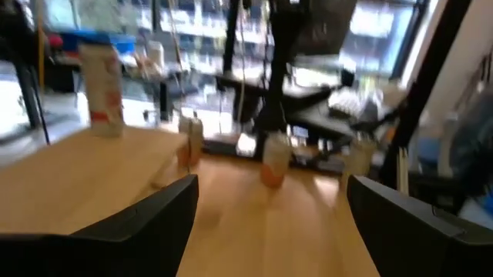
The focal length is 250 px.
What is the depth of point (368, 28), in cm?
329.2
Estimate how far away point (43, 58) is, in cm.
191.9
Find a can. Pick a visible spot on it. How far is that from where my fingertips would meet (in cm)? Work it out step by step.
Where the fingertips would meet: at (271, 184), depth ≈ 11.0 cm
Can: at (100, 61), depth ≈ 39.2 cm
Forward = object depth - fingertip depth = 39.2 - 11.0 = 28.2 cm
Right of the fingertips ≈ -24.5 cm
Down from the fingertips ≈ -14.5 cm
Straight-line distance = sqrt(forward^2 + right^2 + down^2) = sqrt(28.2^2 + (-24.5)^2 + (-14.5)^2) = 40.1 cm
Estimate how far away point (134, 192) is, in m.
0.319
